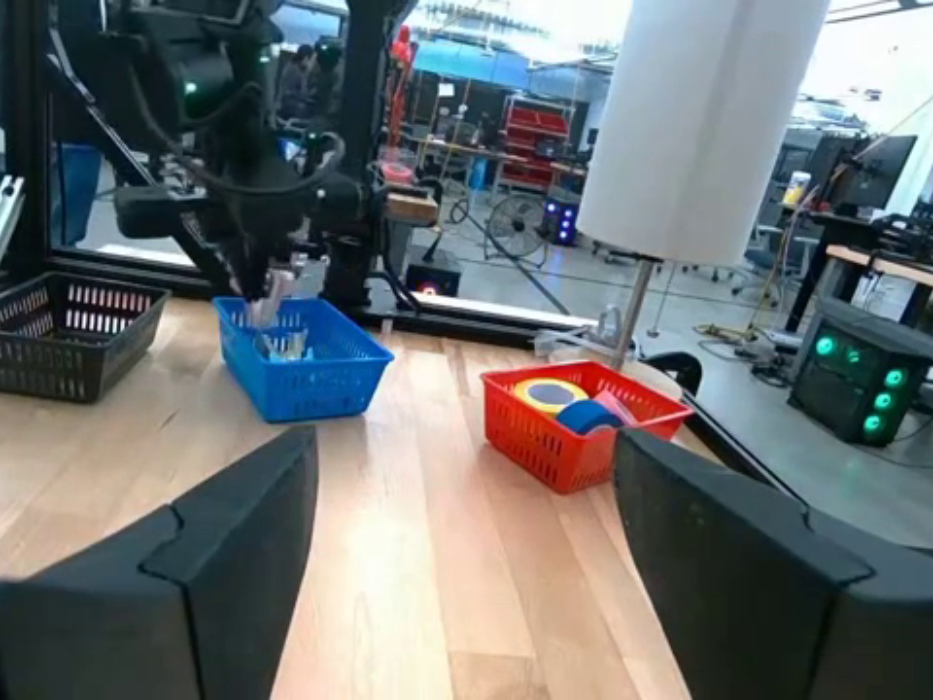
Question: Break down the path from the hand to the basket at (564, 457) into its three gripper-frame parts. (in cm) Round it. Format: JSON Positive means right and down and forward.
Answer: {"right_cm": 10, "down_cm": 18, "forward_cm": 30}

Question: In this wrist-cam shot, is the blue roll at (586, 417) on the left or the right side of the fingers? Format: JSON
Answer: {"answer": "right"}

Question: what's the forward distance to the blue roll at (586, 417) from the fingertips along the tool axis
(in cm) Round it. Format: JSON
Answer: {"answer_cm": 32}

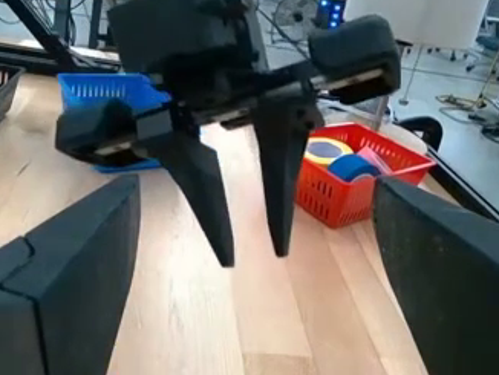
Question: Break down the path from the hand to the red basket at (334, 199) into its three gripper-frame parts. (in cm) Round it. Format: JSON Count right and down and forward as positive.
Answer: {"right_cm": 10, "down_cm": 18, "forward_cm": 30}

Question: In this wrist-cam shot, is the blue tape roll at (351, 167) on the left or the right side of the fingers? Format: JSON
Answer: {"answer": "right"}

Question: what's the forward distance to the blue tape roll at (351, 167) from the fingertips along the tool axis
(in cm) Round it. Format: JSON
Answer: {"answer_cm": 32}

